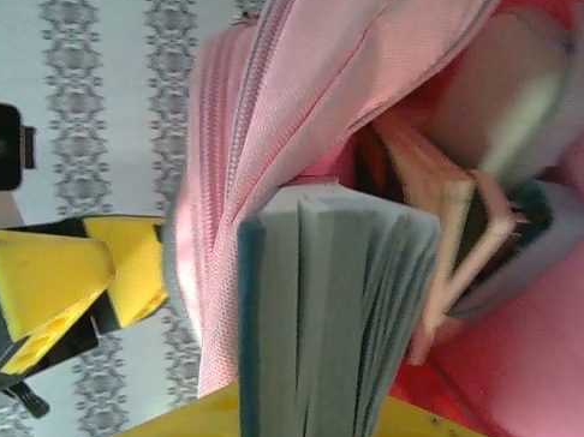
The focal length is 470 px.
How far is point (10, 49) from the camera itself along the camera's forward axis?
2.069 feet

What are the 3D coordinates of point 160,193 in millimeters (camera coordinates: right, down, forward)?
(-200, -37, 718)

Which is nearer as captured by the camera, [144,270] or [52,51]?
[144,270]

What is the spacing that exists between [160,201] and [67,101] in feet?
0.619

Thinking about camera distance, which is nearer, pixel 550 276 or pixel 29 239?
pixel 29 239

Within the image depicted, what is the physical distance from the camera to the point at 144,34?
0.681 m

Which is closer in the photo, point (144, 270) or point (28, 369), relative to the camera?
point (28, 369)

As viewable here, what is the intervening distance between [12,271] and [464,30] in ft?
0.504

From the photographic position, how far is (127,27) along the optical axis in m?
0.673

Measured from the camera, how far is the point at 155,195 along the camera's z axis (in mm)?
716

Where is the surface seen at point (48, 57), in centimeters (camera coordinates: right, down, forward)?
(-33.5, -22.2, 64.6)

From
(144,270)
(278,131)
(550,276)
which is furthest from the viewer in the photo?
(550,276)

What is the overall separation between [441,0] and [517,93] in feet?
0.443

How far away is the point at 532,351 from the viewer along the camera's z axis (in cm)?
32.6

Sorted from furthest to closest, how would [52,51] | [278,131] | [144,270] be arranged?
1. [52,51]
2. [144,270]
3. [278,131]

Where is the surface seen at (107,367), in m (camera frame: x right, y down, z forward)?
(-0.278, 0.225, 0.705)

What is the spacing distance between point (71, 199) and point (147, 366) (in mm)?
277

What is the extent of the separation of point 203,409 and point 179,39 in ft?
2.307

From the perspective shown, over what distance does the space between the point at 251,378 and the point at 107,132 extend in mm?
701

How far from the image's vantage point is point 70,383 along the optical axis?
68.9cm

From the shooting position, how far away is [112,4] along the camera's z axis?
0.663 meters

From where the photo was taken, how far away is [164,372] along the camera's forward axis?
73.5 centimetres

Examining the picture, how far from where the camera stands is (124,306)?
0.229 metres
